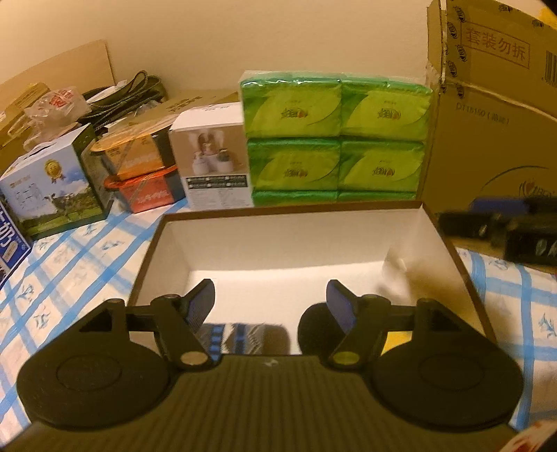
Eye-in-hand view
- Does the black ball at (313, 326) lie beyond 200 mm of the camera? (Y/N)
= Y
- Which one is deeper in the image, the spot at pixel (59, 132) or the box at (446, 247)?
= spot at pixel (59, 132)
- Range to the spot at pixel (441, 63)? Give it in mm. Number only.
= 226
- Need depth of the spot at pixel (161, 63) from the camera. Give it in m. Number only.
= 1.011
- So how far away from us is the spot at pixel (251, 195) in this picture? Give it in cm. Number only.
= 40.4
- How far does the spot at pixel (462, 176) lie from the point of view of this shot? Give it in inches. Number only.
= 11.8
